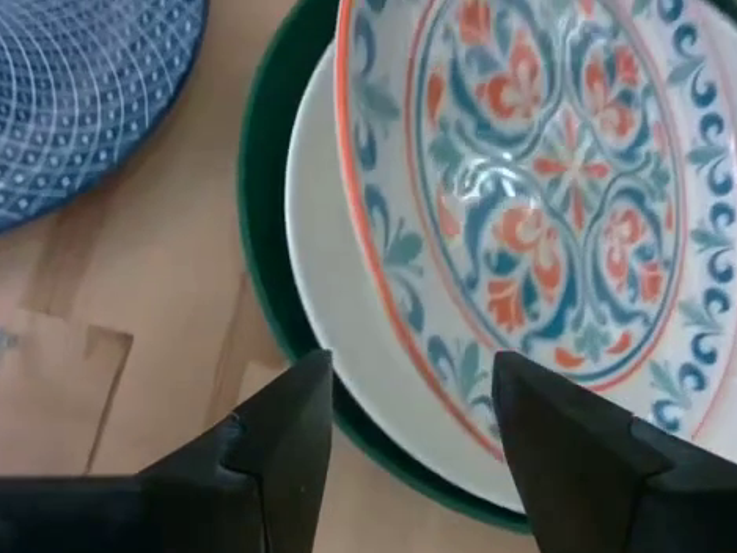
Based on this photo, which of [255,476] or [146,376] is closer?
[255,476]

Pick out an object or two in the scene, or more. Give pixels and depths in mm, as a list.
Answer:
- plain white dish (332,335): 158 mm

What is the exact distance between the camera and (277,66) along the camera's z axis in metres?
0.176

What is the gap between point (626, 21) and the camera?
207 mm

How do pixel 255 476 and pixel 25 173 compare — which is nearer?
pixel 255 476

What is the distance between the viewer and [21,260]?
7.28 inches

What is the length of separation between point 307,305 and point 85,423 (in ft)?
0.306

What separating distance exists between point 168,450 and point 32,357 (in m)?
0.059

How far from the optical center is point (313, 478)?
3.26 inches

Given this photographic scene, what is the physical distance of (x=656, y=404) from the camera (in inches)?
7.31

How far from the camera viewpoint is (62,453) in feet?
0.571

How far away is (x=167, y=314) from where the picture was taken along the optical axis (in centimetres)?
18.9

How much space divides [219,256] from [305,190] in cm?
5.2

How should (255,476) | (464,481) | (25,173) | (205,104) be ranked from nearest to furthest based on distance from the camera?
(255,476)
(464,481)
(25,173)
(205,104)

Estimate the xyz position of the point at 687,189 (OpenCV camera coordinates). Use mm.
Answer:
(134, -37, 213)

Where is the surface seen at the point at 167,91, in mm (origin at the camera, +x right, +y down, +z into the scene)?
(-73, -67, 185)

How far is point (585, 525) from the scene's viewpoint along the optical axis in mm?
70

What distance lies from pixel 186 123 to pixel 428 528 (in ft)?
0.604
